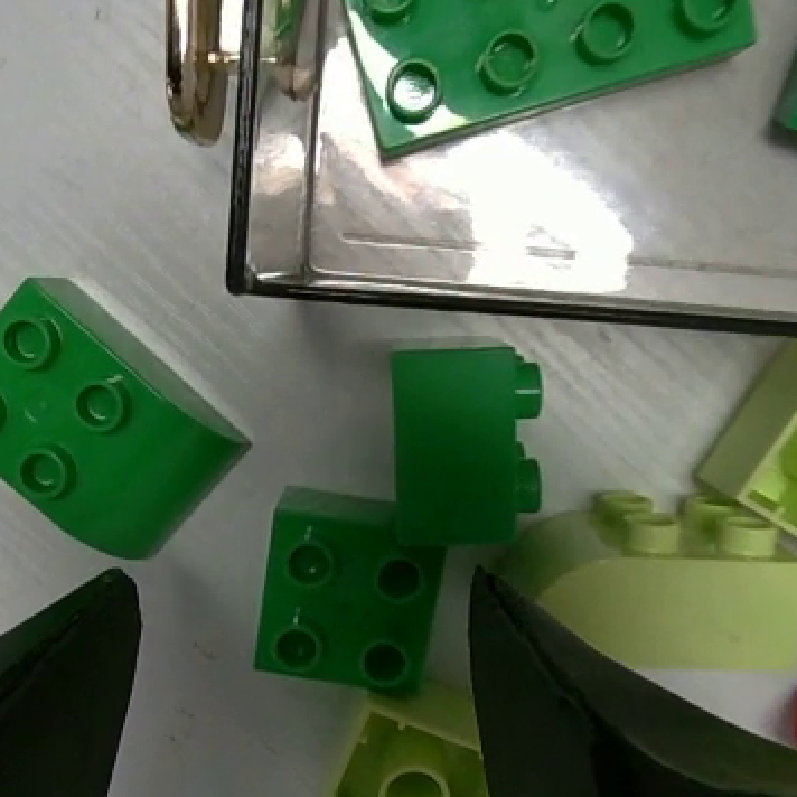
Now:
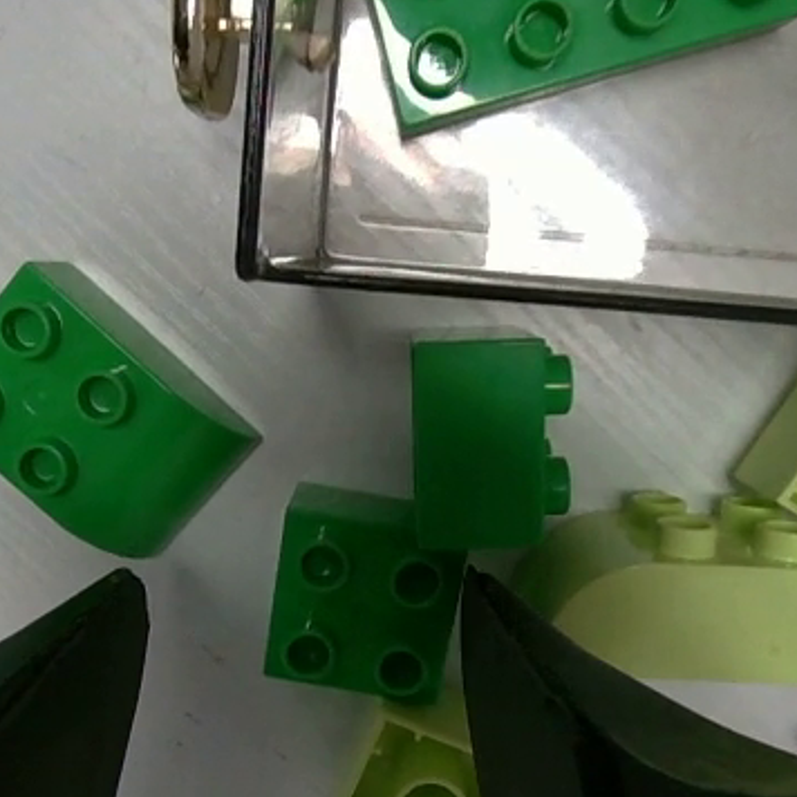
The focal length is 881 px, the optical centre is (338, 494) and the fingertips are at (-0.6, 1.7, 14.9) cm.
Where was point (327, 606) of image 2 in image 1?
[314, 602]
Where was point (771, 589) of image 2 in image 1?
[731, 581]
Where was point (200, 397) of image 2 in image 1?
[192, 405]
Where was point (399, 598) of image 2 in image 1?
[383, 594]
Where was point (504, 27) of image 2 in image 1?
[475, 58]
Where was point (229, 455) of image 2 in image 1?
[220, 460]
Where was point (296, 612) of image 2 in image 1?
[284, 608]
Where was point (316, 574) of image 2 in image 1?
[303, 571]
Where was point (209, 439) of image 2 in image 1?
[201, 445]
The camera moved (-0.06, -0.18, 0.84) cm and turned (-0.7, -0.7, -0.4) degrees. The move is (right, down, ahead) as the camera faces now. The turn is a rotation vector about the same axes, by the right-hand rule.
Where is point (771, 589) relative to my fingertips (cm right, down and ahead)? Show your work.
Same point in image 1: (731, 581)
Lens distortion: small
Corrected for the turn = (731, 581) rotated by (0.7, 0.7, 0.4) degrees = (743, 573)
Disparity in x = 743 - 771 = -28 px
Pixels from centre = 743 - 338 = 405 px
Depth = (focal length · move right - pixels from centre · move ahead) / disparity = (881 · (-0.06) - 405 · 0.84) / (-28) = (-52.86 - 340.2) / (-28) = -393.06 / (-28) = 14.0 cm
Right of the camera = (x - centre x) · depth / focal length = (771 - 338) · 14.0 / 881 = 6.9 cm
Down from the camera = (y - centre y) · depth / focal length = (589 - 494) · 14.0 / 881 = 1.5 cm
From the fingertips = (right, down, depth) - fingertips = (6.9, 1.5, 14.0) - (-0.6, 1.7, 14.9) = (7.5, -0.2, -0.9) cm
Between the fingers? no
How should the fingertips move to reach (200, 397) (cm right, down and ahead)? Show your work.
Same point in image 1: (192, 405)
Lens distortion: small
Corrected for the turn = (192, 405) rotated by (0.7, 0.7, 0.4) degrees = (204, 393)
Disparity in x = 204 - 200 = 4 px, too small to triangulate
Depth by eye ≈ 15.3 cm
Right of the camera = (x - centre x) · depth / focal length = (200 - 338) · 15.3 / 881 = -2.4 cm
Down from the camera = (y - centre y) · depth / focal length = (397 - 494) · 15.3 / 881 = -1.7 cm
From the fingertips = (right, down, depth) - fingertips = (-2.4, -1.7, 15.3) - (-0.6, 1.7, 14.9) = (-1.8, -3.4, 0.4) cm
Between the fingers? no
